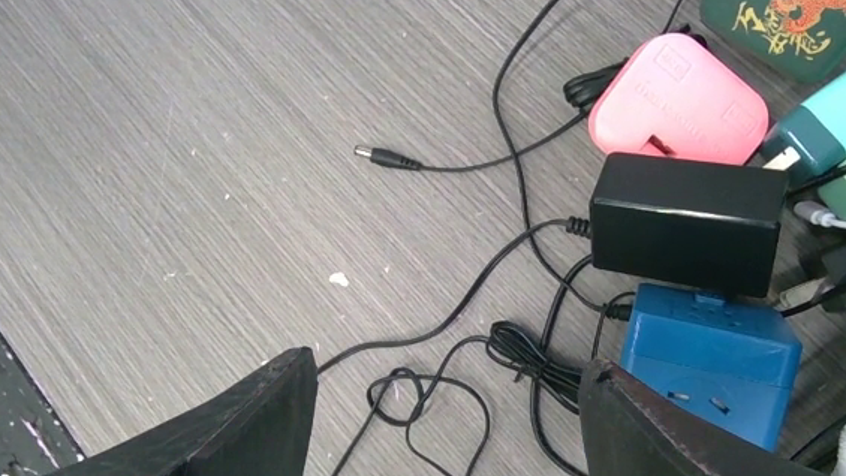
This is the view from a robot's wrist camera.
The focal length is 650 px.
(1) Setting something down next to the teal plug at pixel (837, 108) but not between the teal plug at pixel (837, 108) and the black adapter, which side of the teal plug at pixel (837, 108) should it go, right or left?
1) left
2) right
Solution: 2
(2) If the black adapter were pushed toward the right edge of the photo, would it get horizontally farther from the teal plug at pixel (837, 108)?
1) yes
2) no
Solution: 2
(3) Suppose a half-photo thumbnail must exclude the blue power strip. Which half, right or left, should it show?
1) right
2) left
Solution: 2
